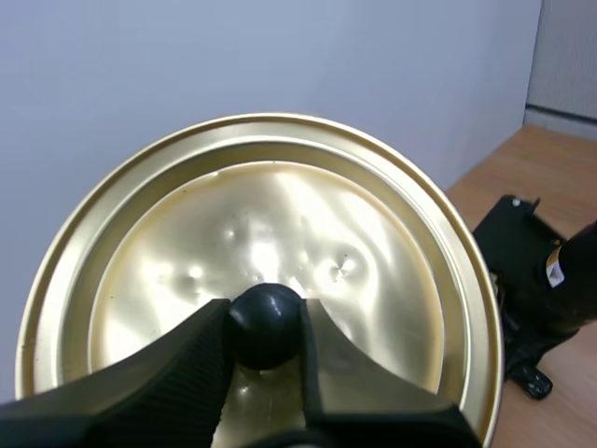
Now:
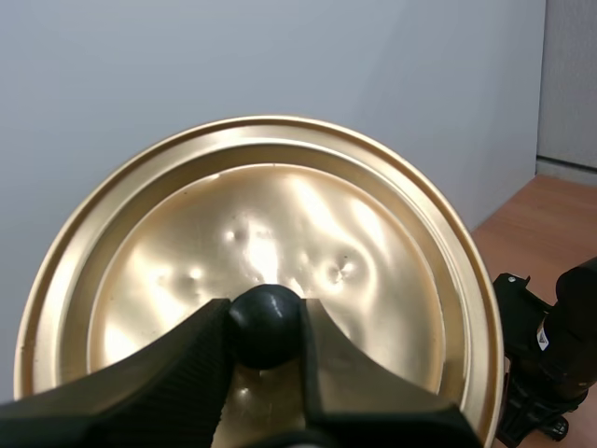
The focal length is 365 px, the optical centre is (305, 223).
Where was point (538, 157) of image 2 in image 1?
[527, 106]
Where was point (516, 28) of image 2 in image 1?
out of view
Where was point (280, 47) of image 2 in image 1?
out of view
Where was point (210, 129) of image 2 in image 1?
moved
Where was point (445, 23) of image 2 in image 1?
out of view
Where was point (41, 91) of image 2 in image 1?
out of view
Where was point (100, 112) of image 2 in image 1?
out of view
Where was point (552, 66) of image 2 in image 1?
out of view
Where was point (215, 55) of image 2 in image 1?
out of view
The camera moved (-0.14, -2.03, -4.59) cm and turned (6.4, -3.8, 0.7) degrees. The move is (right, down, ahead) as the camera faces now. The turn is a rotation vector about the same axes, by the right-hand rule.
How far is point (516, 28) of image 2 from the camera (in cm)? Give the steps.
In image 1: out of view, so can't triangulate
Estimated depth ~ 52.4 cm
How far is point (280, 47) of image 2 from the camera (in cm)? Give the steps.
In image 1: out of view, so can't triangulate
Estimated depth ~ 34.3 cm
